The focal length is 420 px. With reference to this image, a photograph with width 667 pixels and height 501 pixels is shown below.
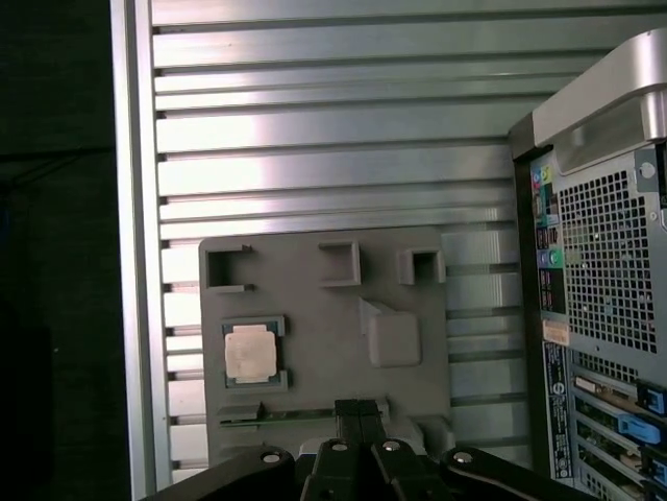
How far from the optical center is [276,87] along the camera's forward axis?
383 millimetres

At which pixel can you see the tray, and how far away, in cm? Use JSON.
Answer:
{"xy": [314, 307], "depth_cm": 37.0}

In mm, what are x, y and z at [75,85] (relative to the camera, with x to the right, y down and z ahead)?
(-775, -513, 1239)

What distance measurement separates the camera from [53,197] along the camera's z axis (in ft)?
3.994

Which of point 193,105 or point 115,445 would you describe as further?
point 115,445

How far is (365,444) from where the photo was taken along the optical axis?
0.121 m

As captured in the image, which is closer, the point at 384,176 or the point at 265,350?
the point at 265,350

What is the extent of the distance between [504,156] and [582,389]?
0.213m

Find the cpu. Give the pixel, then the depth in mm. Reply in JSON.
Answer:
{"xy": [251, 354], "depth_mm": 352}

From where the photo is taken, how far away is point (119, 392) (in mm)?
1192

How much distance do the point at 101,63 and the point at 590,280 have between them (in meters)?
1.427

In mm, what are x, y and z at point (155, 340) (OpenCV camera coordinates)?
(-159, 78, 374)

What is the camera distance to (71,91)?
4.060 feet

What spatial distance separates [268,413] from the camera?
0.361 metres

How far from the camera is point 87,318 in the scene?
47.25 inches

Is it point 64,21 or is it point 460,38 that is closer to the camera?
point 460,38

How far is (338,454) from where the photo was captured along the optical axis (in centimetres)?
10.5

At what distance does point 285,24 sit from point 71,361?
3.933 ft

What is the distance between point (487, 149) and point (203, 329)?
30.7 cm

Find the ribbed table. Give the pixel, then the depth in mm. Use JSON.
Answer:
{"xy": [314, 137], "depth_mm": 382}
